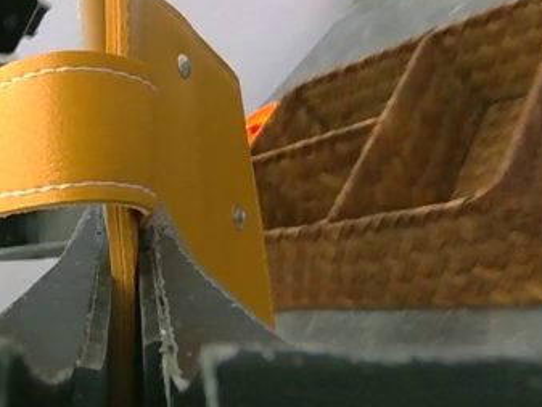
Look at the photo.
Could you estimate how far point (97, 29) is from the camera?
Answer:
10.8 centimeters, roughly.
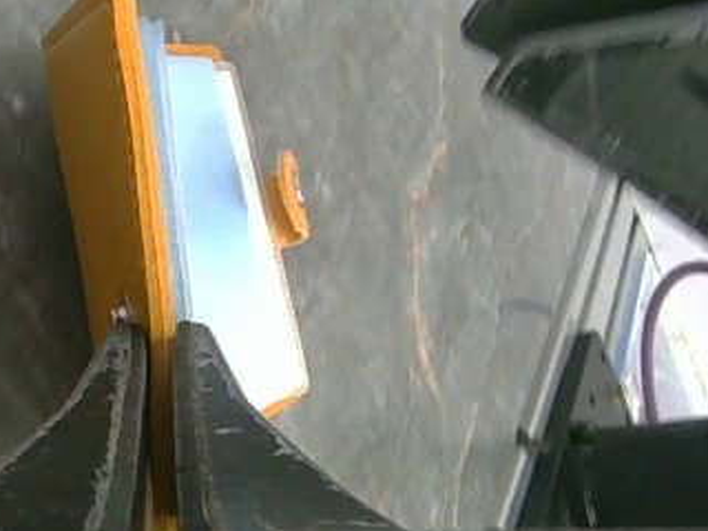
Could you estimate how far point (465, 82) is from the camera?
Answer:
47.3 centimeters, roughly.
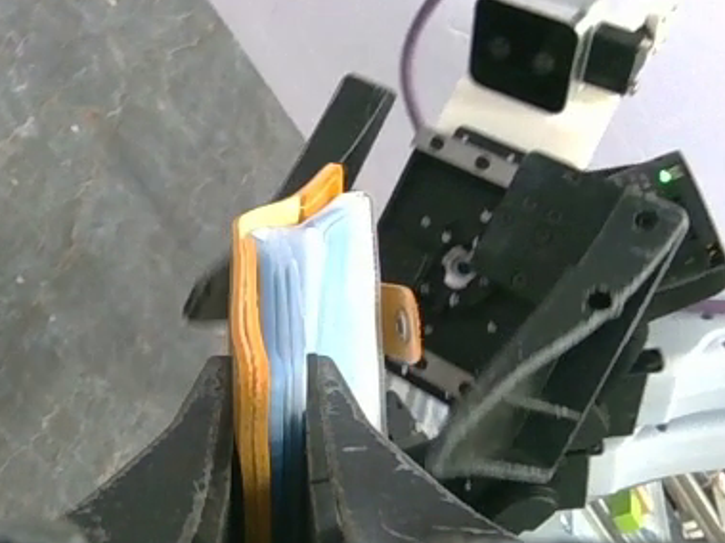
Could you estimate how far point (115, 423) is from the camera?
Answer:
39.1 centimeters, roughly.
